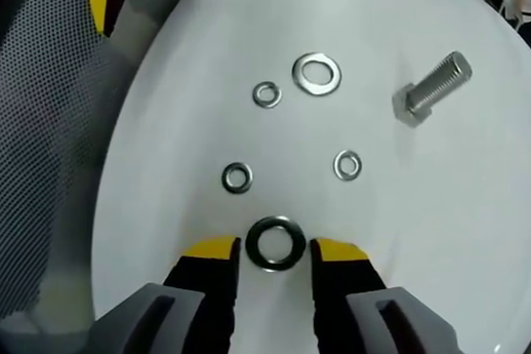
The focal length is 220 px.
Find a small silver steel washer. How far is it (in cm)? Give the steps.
Pixel: (345, 155)
Endpoints: (347, 150), (347, 180)
Apparent span = 180 − 150 = 30 px
Physical span ≈ 1.9 cm
Distance from the camera = focal length × physical span / apparent span = 220 × 1.9 / 30 = 13.9 cm
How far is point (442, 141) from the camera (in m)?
0.133
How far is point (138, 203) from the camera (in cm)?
13.0
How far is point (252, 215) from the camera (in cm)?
12.7
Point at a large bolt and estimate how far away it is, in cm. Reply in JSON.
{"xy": [414, 100], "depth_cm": 11.9}
